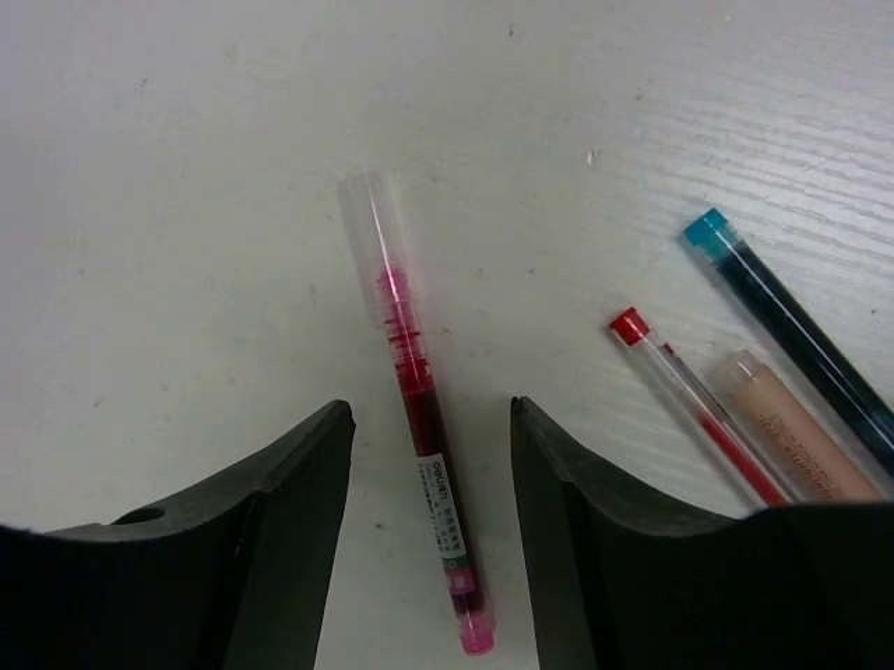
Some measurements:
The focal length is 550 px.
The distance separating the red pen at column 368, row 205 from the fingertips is 0.06 m.
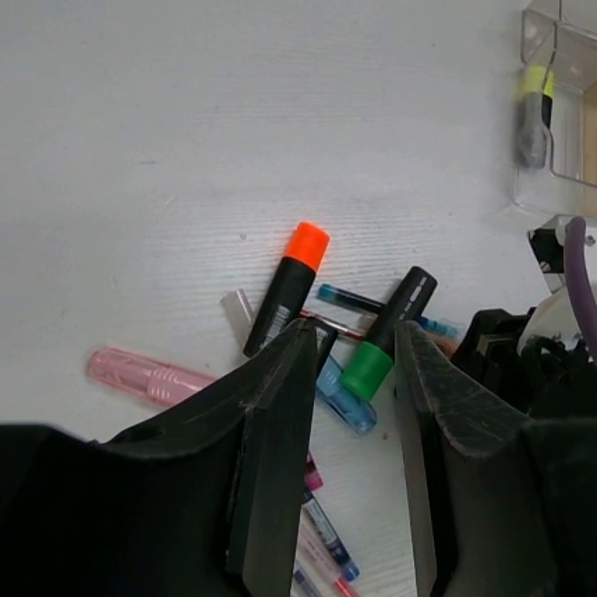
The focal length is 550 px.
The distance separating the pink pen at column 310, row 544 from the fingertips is 0.25 m.
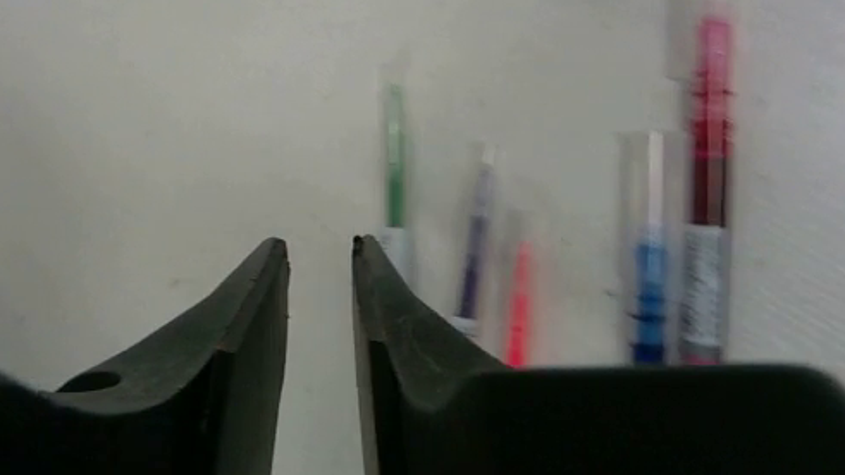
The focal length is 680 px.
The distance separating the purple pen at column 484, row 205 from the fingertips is 0.07 m.
